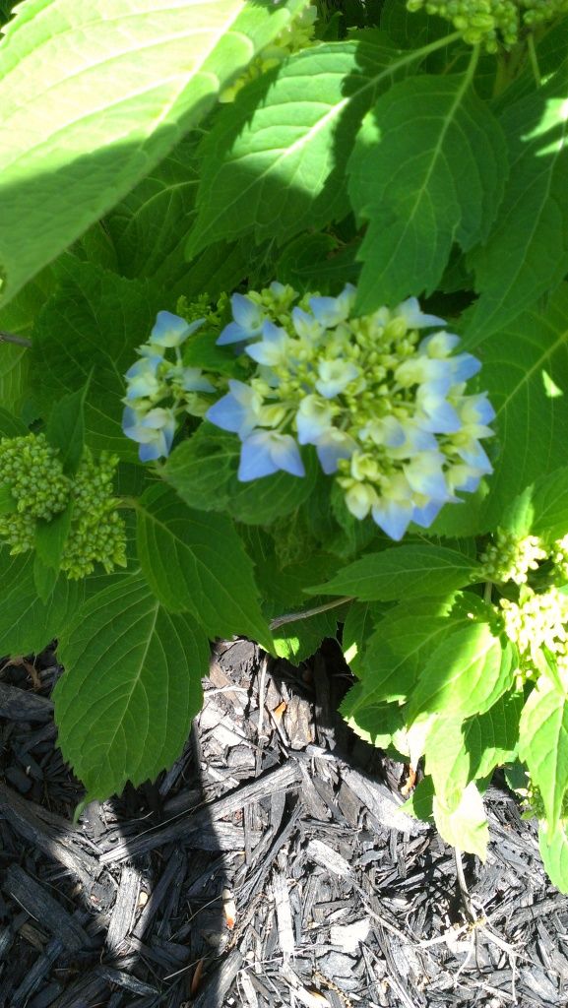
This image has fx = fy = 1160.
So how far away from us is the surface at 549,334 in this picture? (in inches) 20.0
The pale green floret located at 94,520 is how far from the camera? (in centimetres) 45.6
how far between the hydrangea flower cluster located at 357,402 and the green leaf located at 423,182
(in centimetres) 9.8
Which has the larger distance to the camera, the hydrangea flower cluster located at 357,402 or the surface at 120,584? surface at 120,584
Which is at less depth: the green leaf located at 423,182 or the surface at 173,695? green leaf located at 423,182
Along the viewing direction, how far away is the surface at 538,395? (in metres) 0.501
